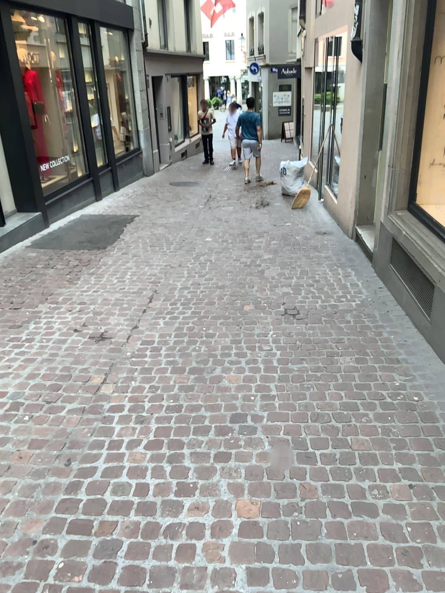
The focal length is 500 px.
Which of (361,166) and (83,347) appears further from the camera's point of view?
(361,166)

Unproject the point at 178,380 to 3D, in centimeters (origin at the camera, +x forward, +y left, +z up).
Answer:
(310, 27, -56)

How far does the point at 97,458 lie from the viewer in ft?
7.93

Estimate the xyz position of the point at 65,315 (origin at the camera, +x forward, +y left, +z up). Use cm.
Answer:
(414, 131, -21)

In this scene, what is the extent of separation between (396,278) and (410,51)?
179 centimetres

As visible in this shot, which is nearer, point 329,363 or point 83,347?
point 329,363

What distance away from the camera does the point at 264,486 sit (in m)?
2.18

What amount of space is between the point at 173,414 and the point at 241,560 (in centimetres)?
102

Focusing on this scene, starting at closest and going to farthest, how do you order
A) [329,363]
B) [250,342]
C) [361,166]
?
[329,363]
[250,342]
[361,166]

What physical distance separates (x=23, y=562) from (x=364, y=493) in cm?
138

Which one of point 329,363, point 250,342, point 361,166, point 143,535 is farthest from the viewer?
point 361,166

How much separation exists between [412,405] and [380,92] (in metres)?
2.97

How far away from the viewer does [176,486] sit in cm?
221

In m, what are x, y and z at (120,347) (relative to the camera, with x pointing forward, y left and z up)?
(3.56, 0.72, -0.41)

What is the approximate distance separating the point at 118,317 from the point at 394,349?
2145mm

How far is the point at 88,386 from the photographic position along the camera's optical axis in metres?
3.06

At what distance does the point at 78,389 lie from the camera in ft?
9.94

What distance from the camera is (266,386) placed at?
9.75 ft

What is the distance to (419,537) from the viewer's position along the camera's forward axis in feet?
6.17

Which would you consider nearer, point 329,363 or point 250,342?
point 329,363

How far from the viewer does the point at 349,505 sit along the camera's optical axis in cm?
205

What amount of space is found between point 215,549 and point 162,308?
8.35 ft

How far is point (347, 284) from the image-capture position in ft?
15.0
